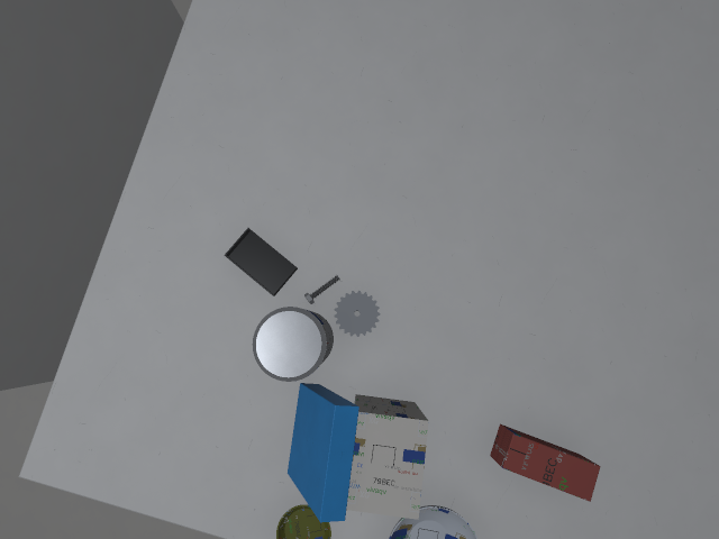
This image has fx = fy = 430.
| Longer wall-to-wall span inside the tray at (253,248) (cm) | 7.2 |
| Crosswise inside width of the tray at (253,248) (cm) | 4.0 |
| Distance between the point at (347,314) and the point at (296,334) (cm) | 11.8 |
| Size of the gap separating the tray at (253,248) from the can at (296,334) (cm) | 2.9 |
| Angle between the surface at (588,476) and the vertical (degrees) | 90 |
